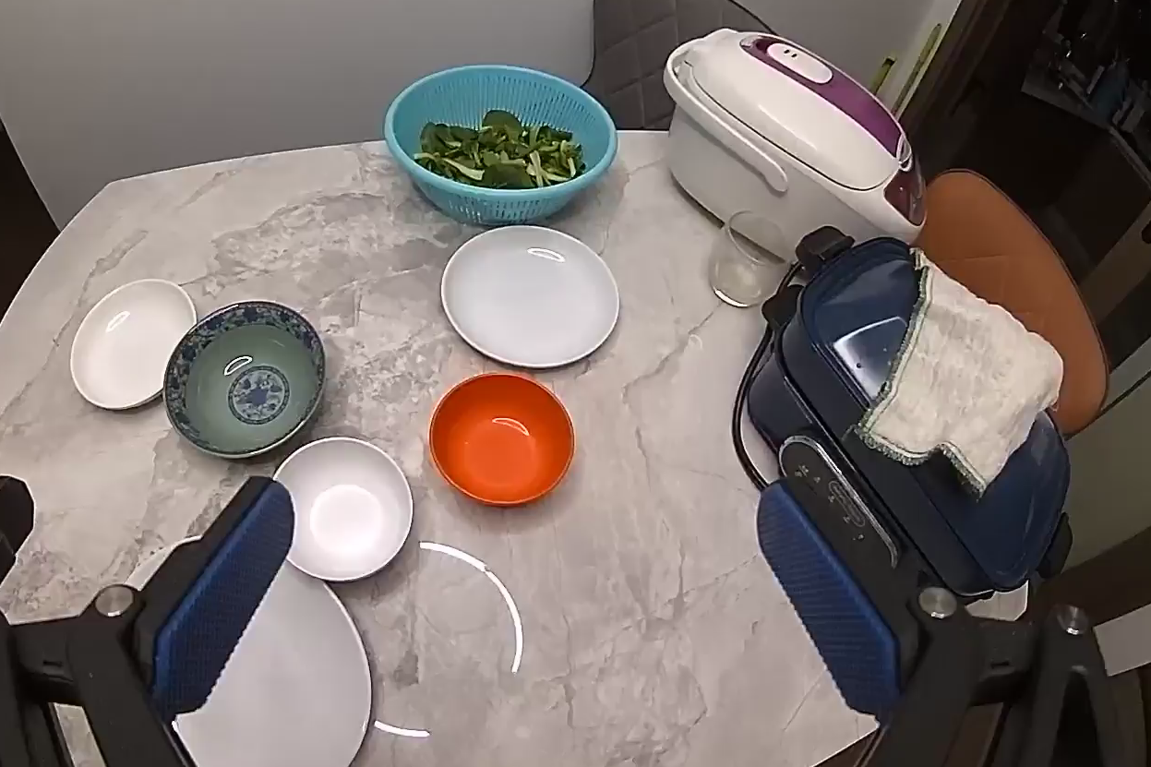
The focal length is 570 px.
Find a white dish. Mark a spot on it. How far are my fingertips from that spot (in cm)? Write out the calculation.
Where the fingertips would meet: at (529, 475), depth ≈ 12.9 cm
White dish: at (523, 293), depth ≈ 57.3 cm
Ahead = object depth - fingertip depth = 57.3 - 12.9 = 44.4 cm
Right of the fingertips ≈ -0.2 cm
Down from the fingertips ≈ -6.2 cm
Distance = √(ahead² + right² + down²) = √(44.4² + (-0.2)² + (-6.2)²) = 44.8 cm
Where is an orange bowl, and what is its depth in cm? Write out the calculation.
Pixel: (498, 431)
Opposite edges: (502, 373), (502, 505)
Size in pixels = 505 - 373 = 132 px
Actual size ≈ 10.8 cm
Distance from the camera = focal length × actual size / size in pixels = 570 × 10.8 / 132 = 46.6 cm
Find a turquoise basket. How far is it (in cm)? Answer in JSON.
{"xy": [462, 94], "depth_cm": 66.9}
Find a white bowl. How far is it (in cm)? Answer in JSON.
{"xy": [349, 494], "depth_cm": 43.1}
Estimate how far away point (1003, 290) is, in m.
0.664
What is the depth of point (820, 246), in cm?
45.5
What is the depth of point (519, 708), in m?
0.348
